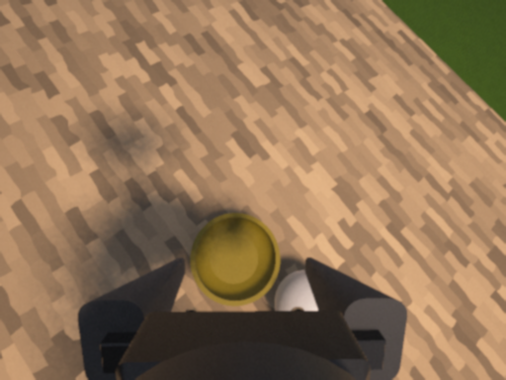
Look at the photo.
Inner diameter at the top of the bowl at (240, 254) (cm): 7.4
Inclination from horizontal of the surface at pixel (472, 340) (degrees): 0
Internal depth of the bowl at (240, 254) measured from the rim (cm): 1.8
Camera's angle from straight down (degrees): 20
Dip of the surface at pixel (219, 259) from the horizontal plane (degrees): 0
